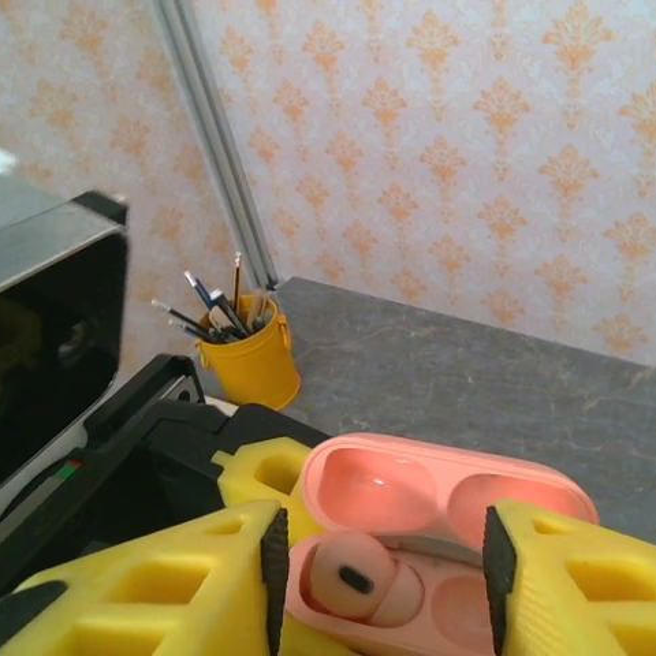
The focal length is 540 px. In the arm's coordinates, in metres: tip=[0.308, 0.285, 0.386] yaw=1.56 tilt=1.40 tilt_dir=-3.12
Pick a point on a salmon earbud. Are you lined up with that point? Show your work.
Salmon earbud: at (358, 581)
Going straight down, the gripper lands at: (404, 581)
Error right in the picture ≈ -0.009 m
Error up in the picture ≈ 0.000 m
Picture right, in the arm's axes = (cos(yaw), sin(yaw)) = (cos(1.56), sin(1.56)) = (0.011, 1.000)
Picture up, in the arm's axes = (-sin(yaw), cos(yaw)) = (-1.000, 0.011)
Move = error right × picture right + error up × picture up = -0.009 × (0.011, 1.000) + 0.000 × (-1.000, 0.011) = (0.000, -0.009) m
New position = tip + move = (0.308, 0.285) + (0.000, -0.009) = (0.308, 0.276) m
Distance to move = √(0.000² + (-0.009)²) = 0.009 m
Lined up (within 0.02 m)? 0.009 < 0.02, so yes
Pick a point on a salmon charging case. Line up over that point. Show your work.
Salmon charging case: at (418, 495)
Going straight down, the gripper lands at: (404, 581)
Error right in the picture ≈ 0.005 m
Error up in the picture ≈ 0.015 m
Picture right, in the arm's axes = (cos(yaw), sin(yaw)) = (cos(1.56), sin(1.56)) = (0.011, 1.000)
Picture up, in the arm's axes = (-sin(yaw), cos(yaw)) = (-1.000, 0.011)
Move = error right × picture right + error up × picture up = 0.005 × (0.011, 1.000) + 0.015 × (-1.000, 0.011) = (-0.015, 0.005) m
New position = tip + move = (0.308, 0.285) + (-0.015, 0.005) = (0.293, 0.290) m
Distance to move = √((-0.015)² + 0.005²) = 0.016 m
Lined up to begin with (within 0.02 m)? 0.016 < 0.02, so yes
